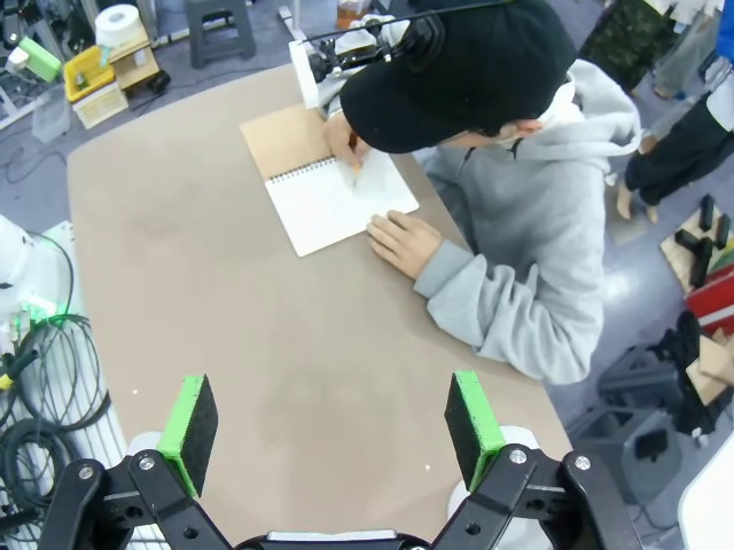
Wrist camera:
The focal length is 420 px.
Tell me the distance between the camera and the spot at pixel (311,260). A rough figure will do.
61 centimeters
Tell me how far into the scene the spot at pixel (298,397) sits, measured from the camera. A rough figure will do.
55 centimeters
The spot at pixel (232,38) from the spot at pixel (311,260), distance? A rough figure will do.
181 centimeters
